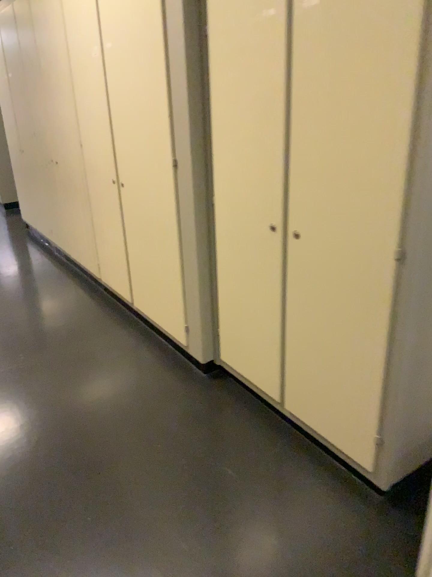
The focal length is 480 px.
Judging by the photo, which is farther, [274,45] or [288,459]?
[288,459]

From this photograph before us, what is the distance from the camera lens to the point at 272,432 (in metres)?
2.15

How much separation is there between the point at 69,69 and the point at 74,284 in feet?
5.46

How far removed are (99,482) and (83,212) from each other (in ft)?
7.34

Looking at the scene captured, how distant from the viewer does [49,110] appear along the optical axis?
3.78 meters

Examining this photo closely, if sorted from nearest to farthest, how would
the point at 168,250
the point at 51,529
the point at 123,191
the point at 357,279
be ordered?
the point at 357,279, the point at 51,529, the point at 168,250, the point at 123,191

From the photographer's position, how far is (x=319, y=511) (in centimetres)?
174

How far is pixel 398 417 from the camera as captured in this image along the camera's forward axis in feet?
5.49

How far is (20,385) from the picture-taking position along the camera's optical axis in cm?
259

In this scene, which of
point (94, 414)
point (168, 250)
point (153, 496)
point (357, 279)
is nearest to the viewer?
point (357, 279)

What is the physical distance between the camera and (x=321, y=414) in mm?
1913

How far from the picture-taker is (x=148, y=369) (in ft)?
8.82

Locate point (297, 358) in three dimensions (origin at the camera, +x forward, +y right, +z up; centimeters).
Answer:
(196, 34, -31)

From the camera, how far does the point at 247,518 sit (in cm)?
173

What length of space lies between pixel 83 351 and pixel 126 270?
60 cm

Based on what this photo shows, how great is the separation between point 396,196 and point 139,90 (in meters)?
1.52

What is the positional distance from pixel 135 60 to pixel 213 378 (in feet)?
5.49

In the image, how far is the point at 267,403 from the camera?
2305 mm

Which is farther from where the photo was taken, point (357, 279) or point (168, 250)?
point (168, 250)

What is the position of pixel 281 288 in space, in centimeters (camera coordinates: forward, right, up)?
(194, 27, -3)

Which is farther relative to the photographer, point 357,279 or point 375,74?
point 357,279

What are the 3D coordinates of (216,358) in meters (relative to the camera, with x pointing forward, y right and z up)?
(2.53, 0.01, -0.40)

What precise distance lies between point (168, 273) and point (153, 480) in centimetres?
109
